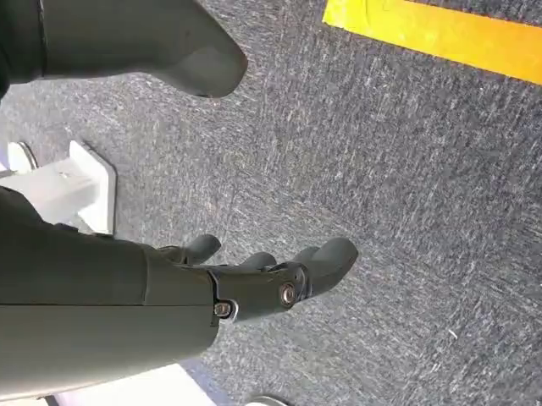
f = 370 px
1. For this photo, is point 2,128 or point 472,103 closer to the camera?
Point 472,103.
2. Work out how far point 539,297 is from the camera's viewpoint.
53.5 cm.
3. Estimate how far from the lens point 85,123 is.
122.7 cm.
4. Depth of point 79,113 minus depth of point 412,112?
66.5 cm.
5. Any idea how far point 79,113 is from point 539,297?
134.1 cm.
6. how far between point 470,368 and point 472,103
43.3 cm.
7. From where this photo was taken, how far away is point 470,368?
62.4 cm.
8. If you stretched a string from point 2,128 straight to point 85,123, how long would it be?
92.2 cm.
